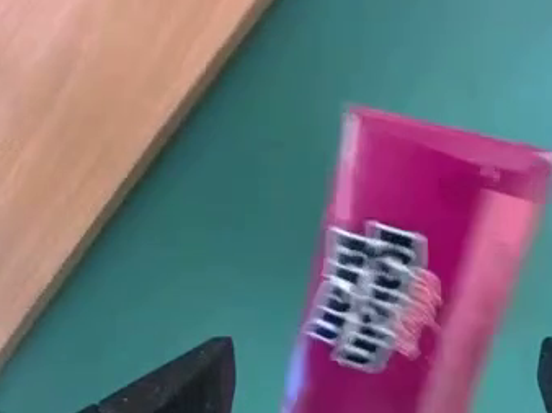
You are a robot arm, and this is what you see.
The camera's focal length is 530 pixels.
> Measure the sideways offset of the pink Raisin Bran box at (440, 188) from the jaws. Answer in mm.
8 to the right
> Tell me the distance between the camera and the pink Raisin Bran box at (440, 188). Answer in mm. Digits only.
99
